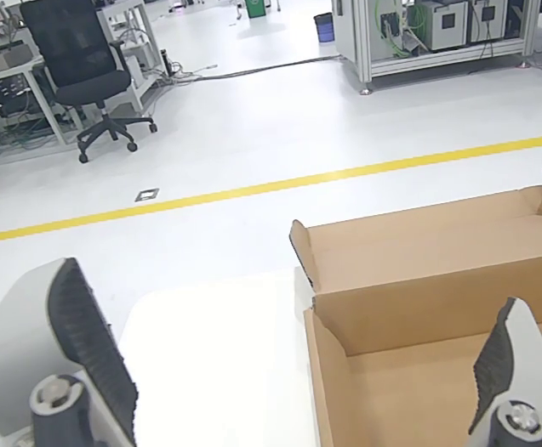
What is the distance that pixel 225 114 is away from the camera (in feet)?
10.37

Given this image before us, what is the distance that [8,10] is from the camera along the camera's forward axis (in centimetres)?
357.7

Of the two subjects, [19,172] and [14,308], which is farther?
[19,172]

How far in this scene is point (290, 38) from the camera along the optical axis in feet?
14.81

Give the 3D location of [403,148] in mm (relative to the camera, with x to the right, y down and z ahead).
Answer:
(709, -400, 2208)

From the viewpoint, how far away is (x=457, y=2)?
281.2 cm

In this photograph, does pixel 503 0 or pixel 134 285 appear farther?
pixel 503 0

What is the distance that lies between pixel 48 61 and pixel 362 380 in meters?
3.24

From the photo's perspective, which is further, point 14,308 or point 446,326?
point 446,326

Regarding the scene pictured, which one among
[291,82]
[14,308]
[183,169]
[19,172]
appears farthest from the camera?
[291,82]

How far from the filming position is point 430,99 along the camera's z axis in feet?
8.79

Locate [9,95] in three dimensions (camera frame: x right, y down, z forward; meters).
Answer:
(-2.282, -1.115, 3.736)

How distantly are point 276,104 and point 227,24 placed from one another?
9.700ft

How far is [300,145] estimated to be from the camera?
2.48 m

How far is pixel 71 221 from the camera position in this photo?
2266mm

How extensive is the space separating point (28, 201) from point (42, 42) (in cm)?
108.6

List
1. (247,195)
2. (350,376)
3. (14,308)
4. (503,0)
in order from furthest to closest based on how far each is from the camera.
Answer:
(503,0) > (247,195) > (350,376) > (14,308)

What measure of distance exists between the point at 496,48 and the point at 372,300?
3201 mm

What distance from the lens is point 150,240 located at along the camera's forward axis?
6.359 ft

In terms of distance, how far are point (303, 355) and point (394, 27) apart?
3036mm

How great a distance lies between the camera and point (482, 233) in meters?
0.42

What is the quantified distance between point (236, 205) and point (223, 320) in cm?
161.6

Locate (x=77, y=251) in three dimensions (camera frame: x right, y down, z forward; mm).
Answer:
(-934, 134, 1996)
